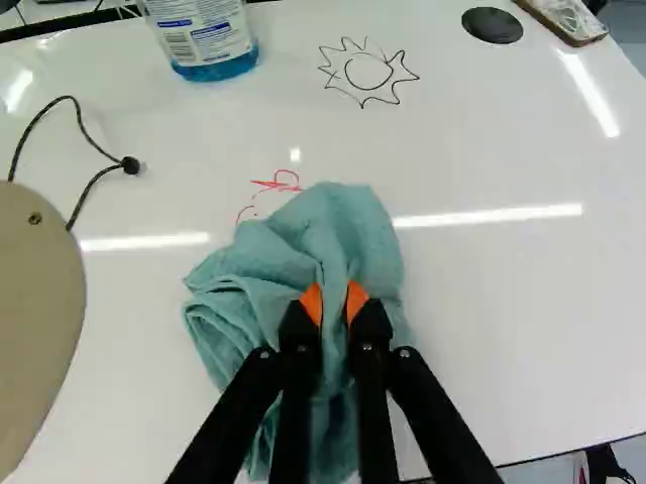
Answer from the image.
Looking through the camera, the spot at pixel (157,299) is about 8.5 inches away.
Relative to the camera, the spot at pixel (101,78) sits at a depth of 12.3 inches.
The depth of the spot at pixel (119,27) is 13.7 inches.
The distance between the camera and the spot at pixel (270,200) comes out to 9.8 inches.
Measured from the camera, the spot at pixel (294,76) is 12.2 inches away.
Judging by eye, the spot at pixel (465,433) is 3.4 inches from the camera.
